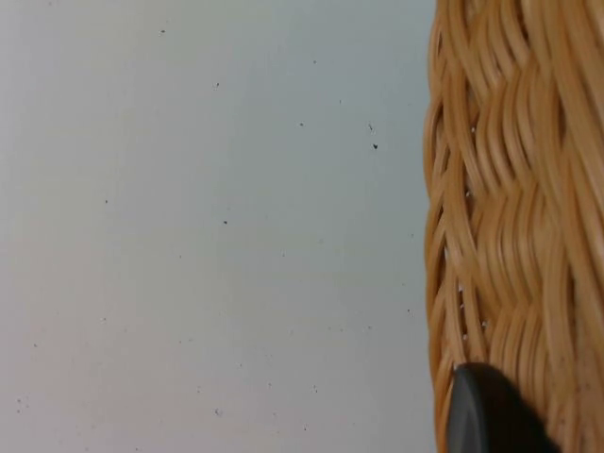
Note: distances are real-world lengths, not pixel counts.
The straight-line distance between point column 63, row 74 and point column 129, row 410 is 6 inches.
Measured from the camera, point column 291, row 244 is 11 inches away.
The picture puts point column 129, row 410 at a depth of 9 inches.
